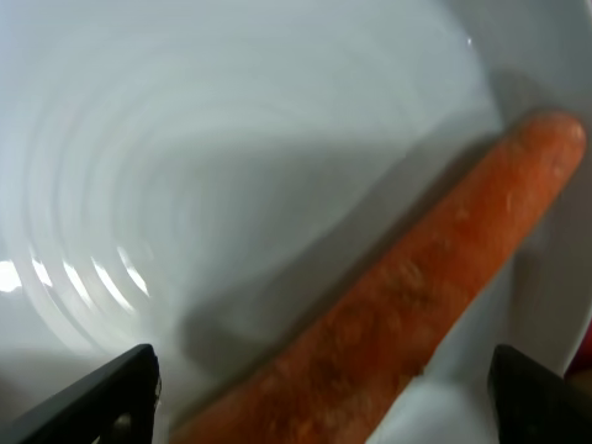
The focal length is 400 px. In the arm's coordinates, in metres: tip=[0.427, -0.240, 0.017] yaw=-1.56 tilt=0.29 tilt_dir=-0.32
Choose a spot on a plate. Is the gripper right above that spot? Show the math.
Plate: pixel (194, 148)
Going straight down, the gripper lands at: (324, 365)
Offset right in the picture ≈ -0.031 m
Offset up in the picture ≈ 0.050 m
Picture right, in the arm's axes = (cos(yaw), sin(yaw)) = (cos(-1.56), sin(-1.56)) = (0.011, -1.000)
Picture up, in the arm's axes = (-sin(yaw), cos(yaw)) = (1.000, 0.011)
Move = offset right × picture right + offset up × picture up = -0.031 × (0.011, -1.000) + 0.050 × (1.000, 0.011) = (0.050, 0.032) m
Goal = tip + move = (0.427, -0.240) + (0.050, 0.032) = (0.477, -0.208) m
Length of the move = √(0.050² + 0.032²) = 0.059 m
Lined up (within 0.02 m)? 0.059 ≥ 0.02, so no
